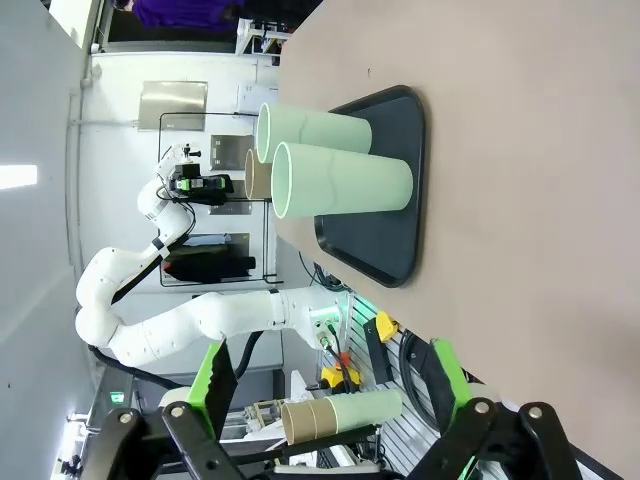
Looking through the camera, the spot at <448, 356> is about 5 inches away.
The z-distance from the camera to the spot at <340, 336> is 38 inches.
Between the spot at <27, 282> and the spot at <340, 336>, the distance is 115 inches.
